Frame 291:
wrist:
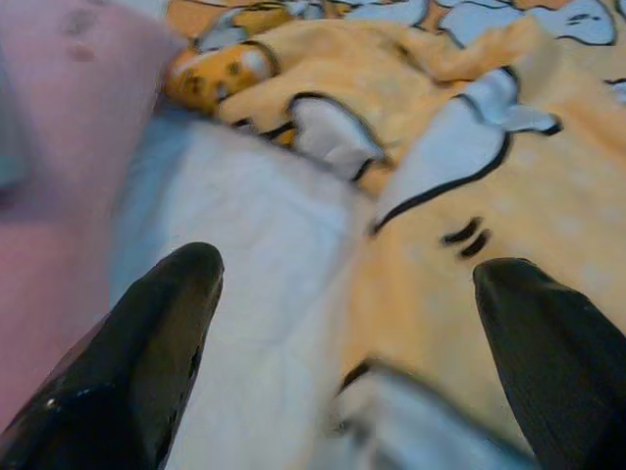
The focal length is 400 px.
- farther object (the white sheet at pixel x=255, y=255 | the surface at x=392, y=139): the surface at x=392, y=139
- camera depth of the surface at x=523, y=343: 80 millimetres
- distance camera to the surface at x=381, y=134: 298 millimetres
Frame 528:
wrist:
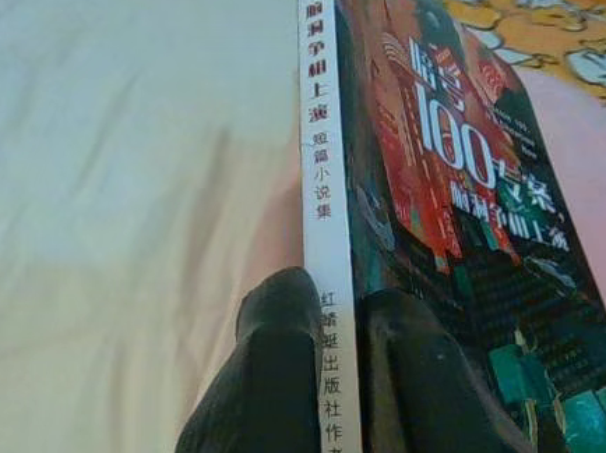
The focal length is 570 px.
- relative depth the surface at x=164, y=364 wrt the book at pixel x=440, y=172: 141 millimetres
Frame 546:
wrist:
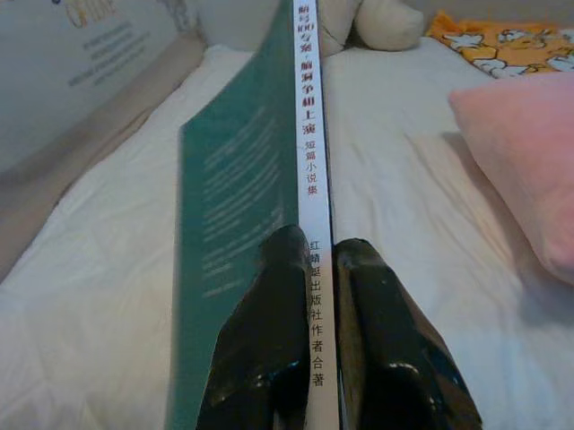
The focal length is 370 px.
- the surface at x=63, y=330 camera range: 365 millimetres
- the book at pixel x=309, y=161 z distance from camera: 111 millimetres
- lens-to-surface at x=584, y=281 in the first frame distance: 185 millimetres
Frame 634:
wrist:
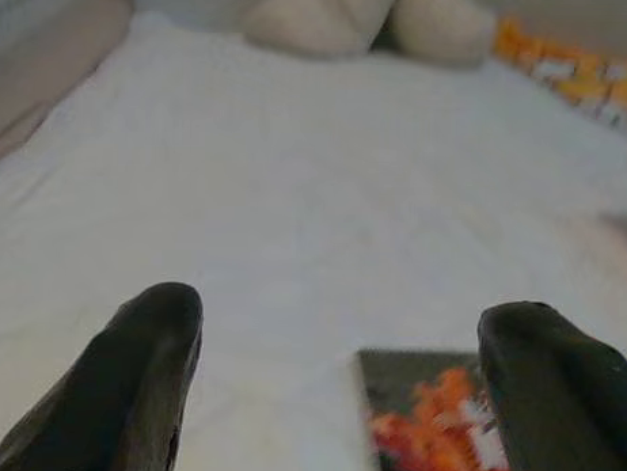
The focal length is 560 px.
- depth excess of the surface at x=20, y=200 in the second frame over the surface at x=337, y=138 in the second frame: 282 millimetres
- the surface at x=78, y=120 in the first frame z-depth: 236 millimetres
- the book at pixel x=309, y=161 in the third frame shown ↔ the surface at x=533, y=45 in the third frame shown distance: 1247 millimetres
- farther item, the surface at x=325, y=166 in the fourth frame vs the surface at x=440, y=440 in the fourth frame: the surface at x=325, y=166 in the fourth frame
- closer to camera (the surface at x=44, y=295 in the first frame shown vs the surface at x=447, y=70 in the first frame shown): the surface at x=44, y=295 in the first frame shown
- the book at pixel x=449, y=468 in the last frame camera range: 267 millimetres
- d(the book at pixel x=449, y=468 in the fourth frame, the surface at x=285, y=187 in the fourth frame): 321 millimetres
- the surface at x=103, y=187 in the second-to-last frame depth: 574 millimetres
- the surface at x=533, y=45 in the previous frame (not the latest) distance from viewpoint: 1031 millimetres
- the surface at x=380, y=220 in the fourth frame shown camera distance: 502 millimetres
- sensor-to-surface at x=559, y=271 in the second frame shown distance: 195 millimetres
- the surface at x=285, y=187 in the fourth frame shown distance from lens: 529 millimetres
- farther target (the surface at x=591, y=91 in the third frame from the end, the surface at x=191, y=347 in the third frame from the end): the surface at x=591, y=91 in the third frame from the end
